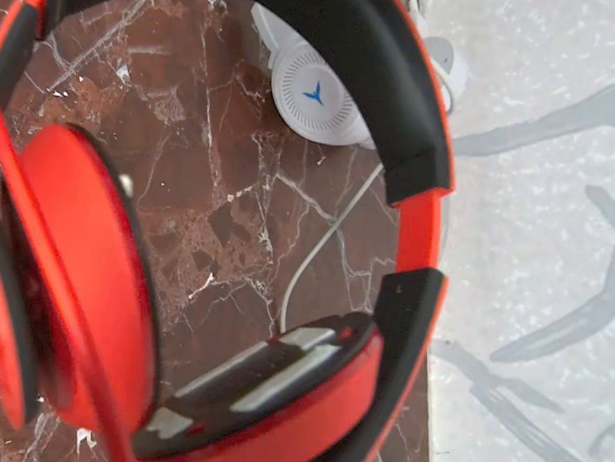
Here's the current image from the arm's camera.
Tell me the distance between the surface at (411, 267) and the surface at (305, 450). Measure in centimeters.
9.3
What is the distance between the camera and the surface at (265, 455), in centimeters?
11.8
Between the surface at (553, 153) and the surface at (461, 73), what's the distance, in centimeters?
16.4
Estimate the distance from the camera to the surface at (305, 450). Measure in centimeters.
12.3
